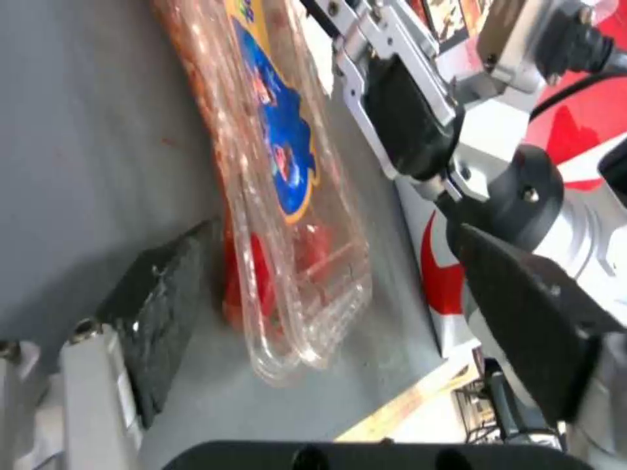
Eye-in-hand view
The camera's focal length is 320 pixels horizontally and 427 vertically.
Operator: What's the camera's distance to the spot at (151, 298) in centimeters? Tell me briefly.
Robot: Maybe 8.2 cm.
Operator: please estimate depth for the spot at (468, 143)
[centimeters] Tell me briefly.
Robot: Around 15.8 cm.
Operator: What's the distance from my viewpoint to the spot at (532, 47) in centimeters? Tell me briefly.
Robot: About 13.9 cm.
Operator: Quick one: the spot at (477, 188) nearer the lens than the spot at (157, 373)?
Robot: no
